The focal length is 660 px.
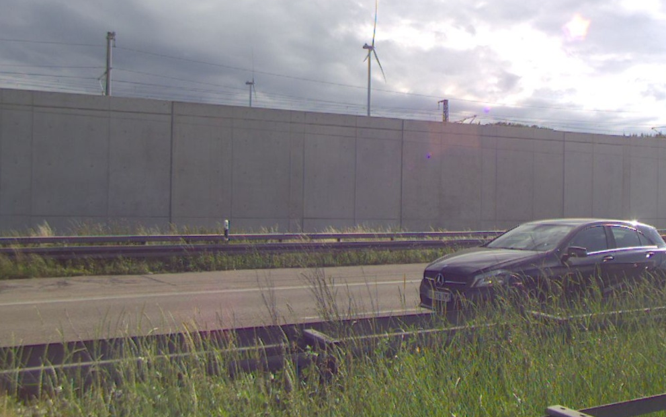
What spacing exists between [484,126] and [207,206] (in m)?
13.9

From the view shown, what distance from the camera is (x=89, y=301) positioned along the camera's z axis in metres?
10.6

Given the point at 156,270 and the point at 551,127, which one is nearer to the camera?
the point at 156,270

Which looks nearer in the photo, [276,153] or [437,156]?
[276,153]

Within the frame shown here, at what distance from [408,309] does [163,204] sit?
16.2 meters

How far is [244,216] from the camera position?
84.3 feet

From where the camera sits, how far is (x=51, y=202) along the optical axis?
371 inches

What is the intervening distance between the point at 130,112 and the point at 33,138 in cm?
1487

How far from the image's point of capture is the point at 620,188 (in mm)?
35829

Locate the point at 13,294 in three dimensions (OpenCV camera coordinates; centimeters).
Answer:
(-553, 143, 1176)

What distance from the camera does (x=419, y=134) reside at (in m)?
29.4

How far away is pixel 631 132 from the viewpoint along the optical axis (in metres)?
36.2

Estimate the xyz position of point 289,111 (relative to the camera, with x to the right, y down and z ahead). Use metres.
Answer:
(-1.71, -3.71, 26.52)

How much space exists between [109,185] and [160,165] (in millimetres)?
1886

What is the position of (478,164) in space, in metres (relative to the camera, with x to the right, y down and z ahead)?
(6.89, -2.01, 31.03)

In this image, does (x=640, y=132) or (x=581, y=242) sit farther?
(x=640, y=132)

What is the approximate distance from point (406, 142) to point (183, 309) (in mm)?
20309

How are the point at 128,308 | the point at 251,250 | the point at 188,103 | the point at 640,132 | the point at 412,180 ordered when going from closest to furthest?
1. the point at 128,308
2. the point at 251,250
3. the point at 188,103
4. the point at 412,180
5. the point at 640,132

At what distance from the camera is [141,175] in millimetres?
23874

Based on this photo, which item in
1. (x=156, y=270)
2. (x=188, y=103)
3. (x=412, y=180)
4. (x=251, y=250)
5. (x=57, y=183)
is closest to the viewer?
(x=57, y=183)

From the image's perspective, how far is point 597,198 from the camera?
3497 cm

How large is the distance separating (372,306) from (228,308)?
7.09ft

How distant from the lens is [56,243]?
31.1 feet
